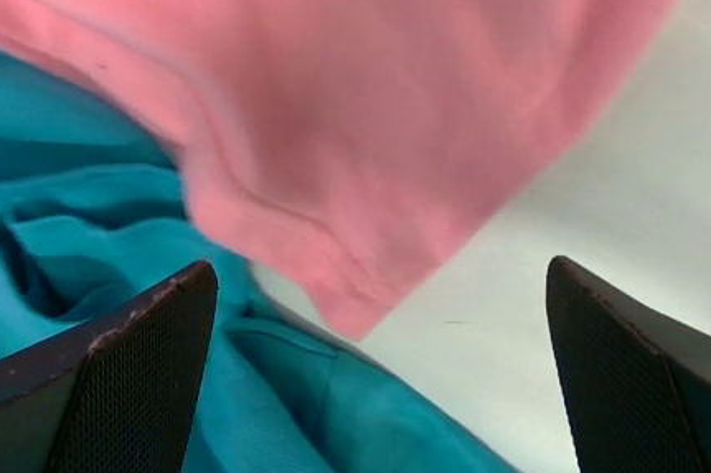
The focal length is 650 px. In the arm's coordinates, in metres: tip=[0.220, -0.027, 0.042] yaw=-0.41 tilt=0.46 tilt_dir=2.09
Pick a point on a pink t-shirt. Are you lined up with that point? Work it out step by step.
Pink t-shirt: at (367, 0)
Where the gripper would land: (423, 191)
Offset right in the image ~ -0.015 m
Offset up in the image ~ 0.051 m
Image right, in the arm's axes = (cos(yaw), sin(yaw)) = (cos(-0.41), sin(-0.41)) = (0.917, -0.399)
Image up, in the arm's axes = (-sin(yaw), cos(yaw)) = (0.399, 0.917)
Move = offset right * image right + offset up * image up = -0.015 * (0.917, -0.399) + 0.051 * (0.399, 0.917) = (0.007, 0.053) m
Target = tip + move = (0.220, -0.027) + (0.007, 0.053) = (0.227, 0.026) m
Distance to move = sqrt(0.007**2 + 0.053**2) = 0.053 m
Lined up (within 0.02 m)? 0.053 >= 0.02, so no
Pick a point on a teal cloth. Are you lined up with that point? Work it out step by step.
Teal cloth: at (18, 205)
Where the gripper would land: (423, 191)
Offset right in the image ~ -0.128 m
Offset up in the image ~ -0.021 m
Image right, in the arm's axes = (cos(yaw), sin(yaw)) = (cos(-0.41), sin(-0.41)) = (0.917, -0.399)
Image up, in the arm's axes = (-sin(yaw), cos(yaw)) = (0.399, 0.917)
Move = offset right * image right + offset up * image up = -0.128 * (0.917, -0.399) + (-0.021) * (0.399, 0.917) = (-0.126, 0.032) m
Target = tip + move = (0.220, -0.027) + (-0.126, 0.032) = (0.094, 0.005) m
Distance to move = sqrt((-0.126)**2 + 0.032**2) = 0.130 m
Lined up (within 0.02 m)? 0.130 >= 0.02, so no
